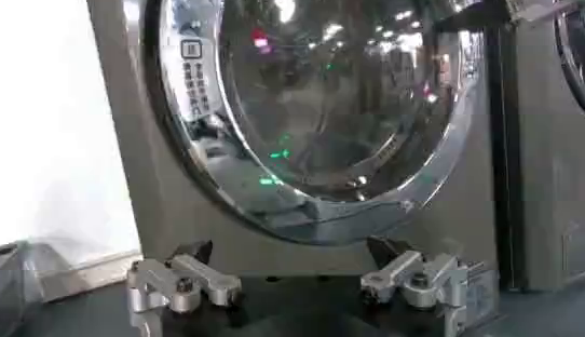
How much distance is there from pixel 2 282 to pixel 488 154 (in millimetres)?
1176

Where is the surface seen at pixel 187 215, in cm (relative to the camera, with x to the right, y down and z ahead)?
(-15.0, 6.6, 50.0)

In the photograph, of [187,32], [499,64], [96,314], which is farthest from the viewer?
[96,314]

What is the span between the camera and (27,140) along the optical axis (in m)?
1.056

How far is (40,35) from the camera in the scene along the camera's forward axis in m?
1.035

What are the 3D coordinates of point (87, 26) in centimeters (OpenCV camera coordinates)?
(-64.5, -44.8, 108.1)

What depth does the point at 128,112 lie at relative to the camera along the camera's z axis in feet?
1.572

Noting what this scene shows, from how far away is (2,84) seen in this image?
1012 mm

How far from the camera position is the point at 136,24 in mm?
447

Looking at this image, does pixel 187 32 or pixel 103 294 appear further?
pixel 103 294

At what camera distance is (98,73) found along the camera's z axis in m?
1.114

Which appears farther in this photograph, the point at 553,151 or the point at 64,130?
the point at 64,130

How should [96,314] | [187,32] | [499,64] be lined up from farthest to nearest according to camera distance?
[96,314], [499,64], [187,32]

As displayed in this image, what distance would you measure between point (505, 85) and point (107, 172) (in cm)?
114.9

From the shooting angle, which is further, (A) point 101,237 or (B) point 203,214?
(A) point 101,237

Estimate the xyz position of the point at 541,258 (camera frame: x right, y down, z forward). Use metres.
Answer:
(0.546, 0.198, 0.806)

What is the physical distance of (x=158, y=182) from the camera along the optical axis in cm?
48.3

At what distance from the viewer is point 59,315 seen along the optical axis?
1.038 m

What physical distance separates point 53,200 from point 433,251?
111.4cm

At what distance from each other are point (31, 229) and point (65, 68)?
0.518 m

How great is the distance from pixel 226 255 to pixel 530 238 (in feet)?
2.223

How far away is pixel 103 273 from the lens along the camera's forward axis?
118.5cm

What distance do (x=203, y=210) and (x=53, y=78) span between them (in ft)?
2.938
